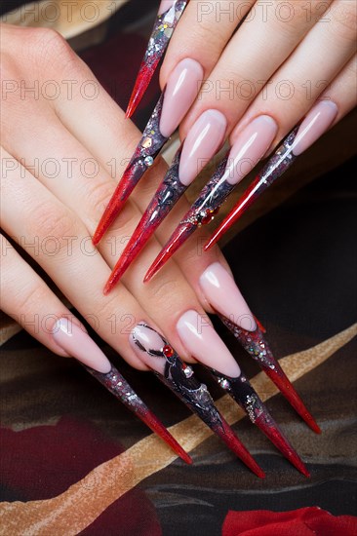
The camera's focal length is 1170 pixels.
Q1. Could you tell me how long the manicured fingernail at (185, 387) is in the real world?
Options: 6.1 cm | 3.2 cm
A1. 6.1 cm

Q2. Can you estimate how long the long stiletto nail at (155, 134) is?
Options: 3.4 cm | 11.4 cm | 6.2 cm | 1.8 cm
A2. 6.2 cm

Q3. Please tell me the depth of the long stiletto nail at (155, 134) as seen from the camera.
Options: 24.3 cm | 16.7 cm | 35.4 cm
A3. 35.4 cm

